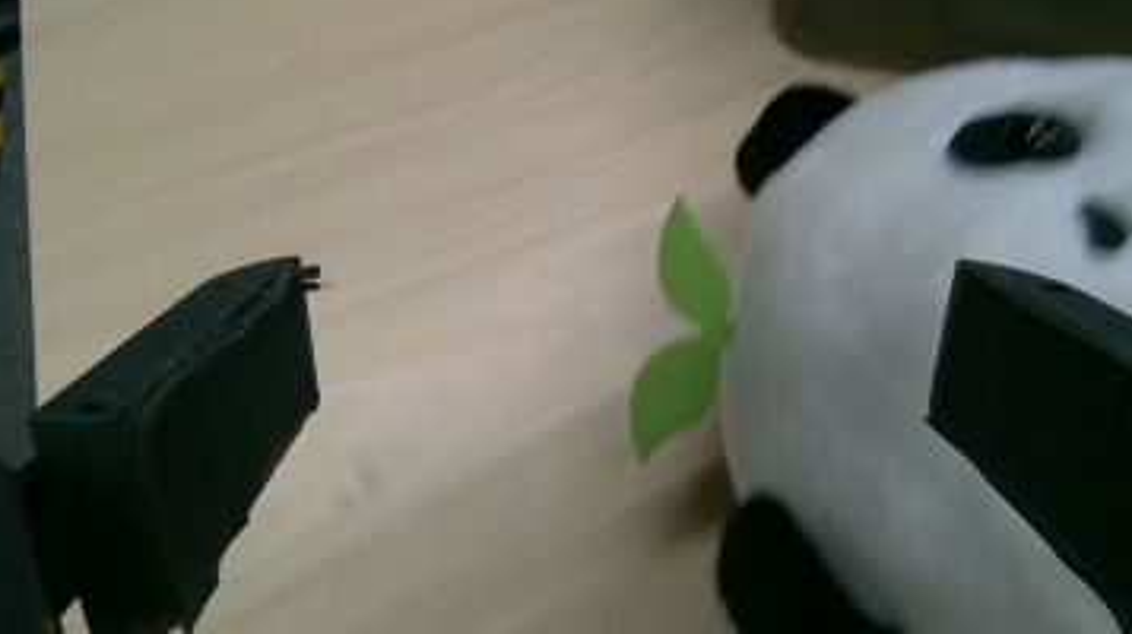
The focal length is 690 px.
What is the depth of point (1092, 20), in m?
0.251
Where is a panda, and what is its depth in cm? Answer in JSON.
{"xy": [1044, 166], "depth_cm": 11.6}
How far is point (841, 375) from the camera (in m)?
0.123
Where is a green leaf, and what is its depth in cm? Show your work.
Pixel: (676, 385)
Edges: (631, 422), (721, 351)
Span in the image = sqrt((721 - 631)**2 + (422 - 351)**2) = 115 px
Actual span ~ 2.7 cm
Distance from the camera = focal length * actual span / span in the image = 690 * 2.7 / 115 = 16.2 cm
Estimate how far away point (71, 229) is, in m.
0.244
